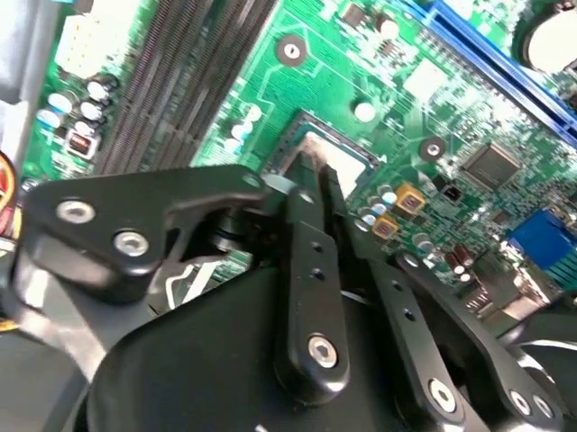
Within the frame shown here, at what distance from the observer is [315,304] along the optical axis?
7.5 cm

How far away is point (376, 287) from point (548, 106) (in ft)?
0.36

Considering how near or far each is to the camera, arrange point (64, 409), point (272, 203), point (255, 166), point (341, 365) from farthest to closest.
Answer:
point (64, 409), point (255, 166), point (272, 203), point (341, 365)

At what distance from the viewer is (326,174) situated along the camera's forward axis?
153 millimetres

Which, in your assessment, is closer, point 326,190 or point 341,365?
point 341,365

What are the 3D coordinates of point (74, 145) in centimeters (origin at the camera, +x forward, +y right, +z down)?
(15.3, -9.2, -3.0)

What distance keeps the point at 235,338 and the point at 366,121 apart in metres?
0.12

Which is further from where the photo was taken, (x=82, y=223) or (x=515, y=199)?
(x=515, y=199)

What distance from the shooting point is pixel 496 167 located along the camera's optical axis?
16.3cm

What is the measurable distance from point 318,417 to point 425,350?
0.03 meters

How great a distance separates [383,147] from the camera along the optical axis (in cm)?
15.9

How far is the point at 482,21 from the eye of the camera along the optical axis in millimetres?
132

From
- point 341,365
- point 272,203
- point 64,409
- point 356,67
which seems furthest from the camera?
point 64,409

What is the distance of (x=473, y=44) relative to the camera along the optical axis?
12.7 cm

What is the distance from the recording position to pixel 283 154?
158 millimetres

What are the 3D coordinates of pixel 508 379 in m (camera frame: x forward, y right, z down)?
(0.087, 0.055, 0.041)

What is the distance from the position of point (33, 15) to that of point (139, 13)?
2.07 inches

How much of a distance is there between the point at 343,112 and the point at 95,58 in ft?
0.32

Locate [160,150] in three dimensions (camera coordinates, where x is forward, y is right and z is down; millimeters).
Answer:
(156, -56, -28)

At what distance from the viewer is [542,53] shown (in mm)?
132

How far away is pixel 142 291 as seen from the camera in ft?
0.24

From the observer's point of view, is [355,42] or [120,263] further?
[355,42]
